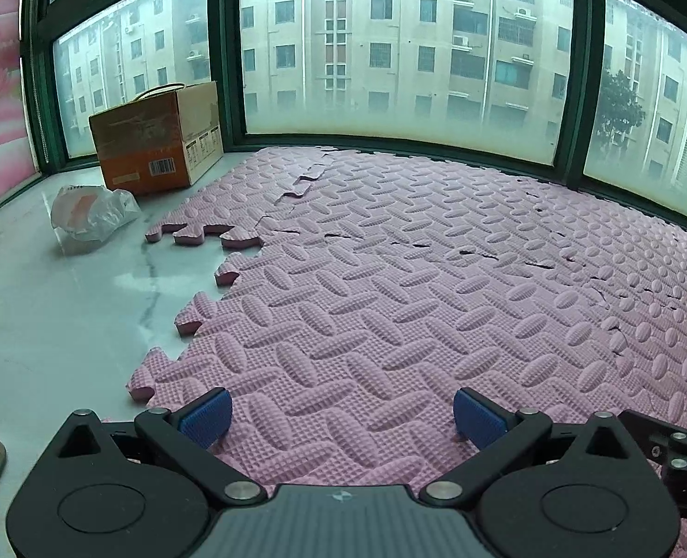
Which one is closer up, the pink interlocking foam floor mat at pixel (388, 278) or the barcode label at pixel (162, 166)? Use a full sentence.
Between the pink interlocking foam floor mat at pixel (388, 278) and the barcode label at pixel (162, 166), the lens is nearest to the pink interlocking foam floor mat.
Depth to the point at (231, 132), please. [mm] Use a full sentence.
In this image, the depth of the point at (231, 132) is roughly 571mm.
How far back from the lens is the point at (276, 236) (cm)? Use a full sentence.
The depth of the point at (276, 236) is 29cm.
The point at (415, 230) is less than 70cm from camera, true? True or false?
True
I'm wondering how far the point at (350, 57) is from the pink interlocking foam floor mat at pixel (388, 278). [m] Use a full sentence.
The distance from the pink interlocking foam floor mat at pixel (388, 278) to the point at (350, 57) is 0.45m.
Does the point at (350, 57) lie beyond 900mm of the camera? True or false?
False
